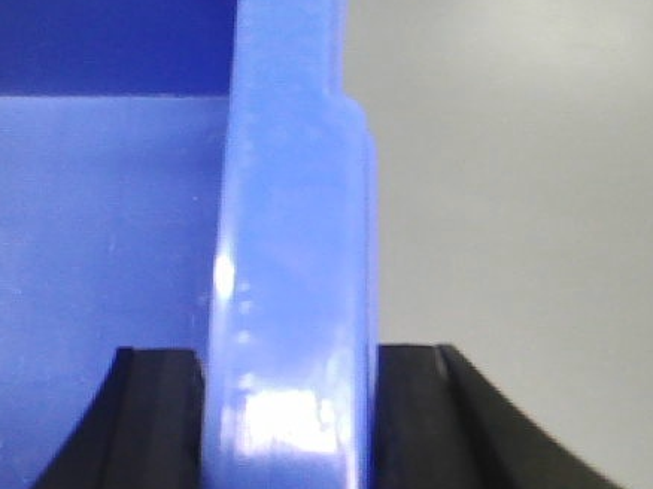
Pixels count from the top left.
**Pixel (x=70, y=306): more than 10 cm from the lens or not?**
yes

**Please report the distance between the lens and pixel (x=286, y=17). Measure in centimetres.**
12.2 cm, roughly.

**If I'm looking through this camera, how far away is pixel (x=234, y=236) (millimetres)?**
I'd say 105 mm.

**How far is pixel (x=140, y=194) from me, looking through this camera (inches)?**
I'd say 11.4 in.

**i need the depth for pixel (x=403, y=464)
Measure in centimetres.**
Looks like 8.9 cm.

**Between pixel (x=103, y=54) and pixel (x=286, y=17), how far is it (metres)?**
0.177 m or so.

